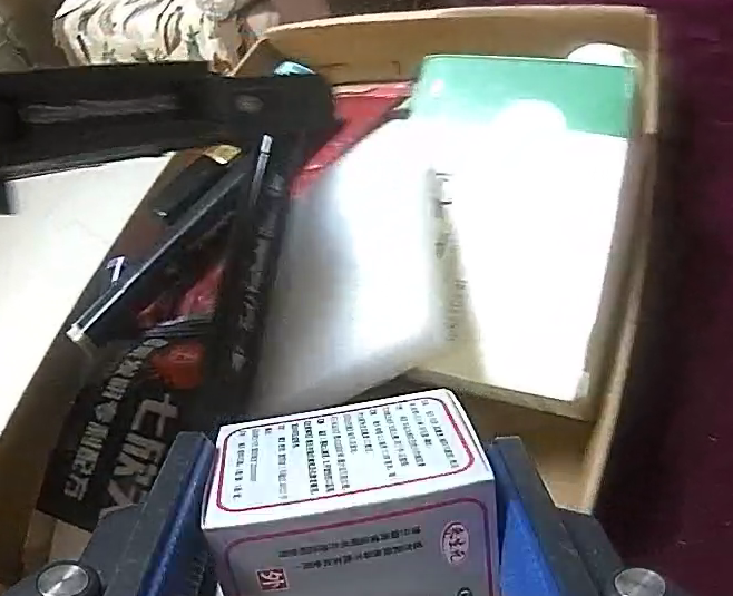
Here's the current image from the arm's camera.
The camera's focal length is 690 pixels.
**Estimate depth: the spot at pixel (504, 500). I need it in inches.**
3.9in

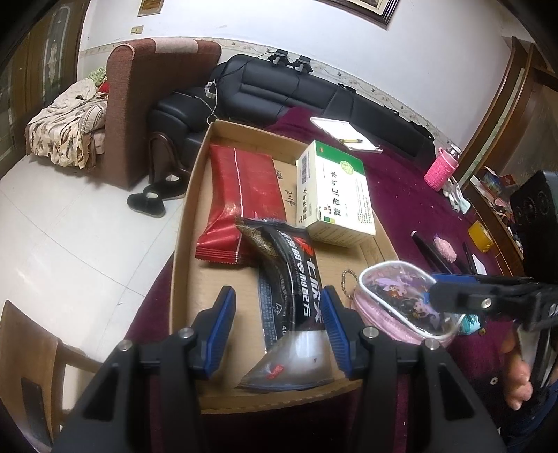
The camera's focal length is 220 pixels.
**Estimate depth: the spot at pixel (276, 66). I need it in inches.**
46.2in

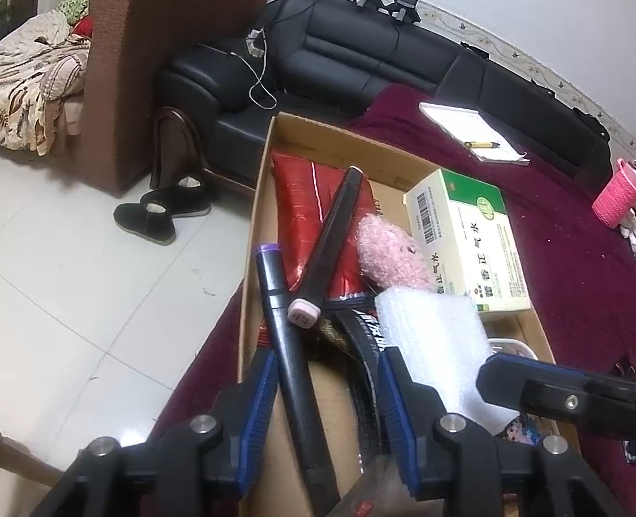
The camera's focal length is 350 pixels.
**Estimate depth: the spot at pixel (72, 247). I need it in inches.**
40.5in

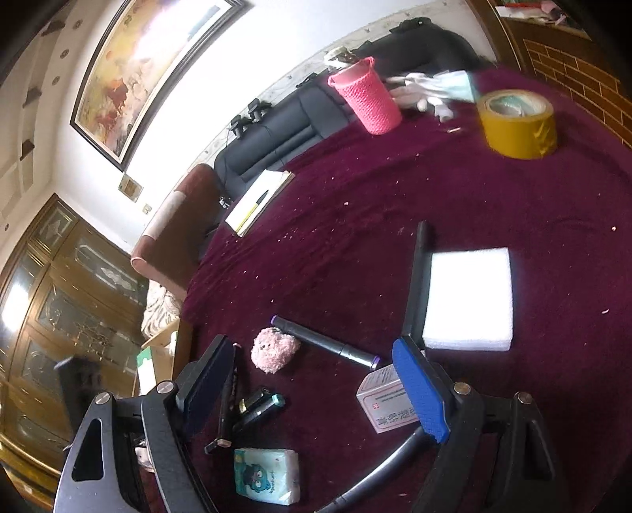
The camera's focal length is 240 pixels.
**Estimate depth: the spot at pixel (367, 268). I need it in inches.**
9.9in

